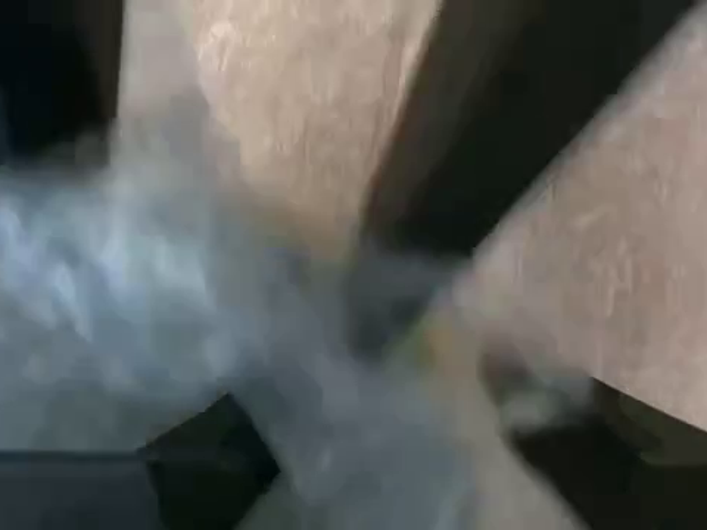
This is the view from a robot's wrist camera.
(1) What is the distance between the camera and the spot at (264, 86) in mm?
Solution: 170mm
(2) distance camera the spot at (629, 137)
Give it in mm.
Solution: 167mm
(3) Tell me the distance from the viewpoint to the spot at (657, 220). Give it in mm.
Solution: 168mm
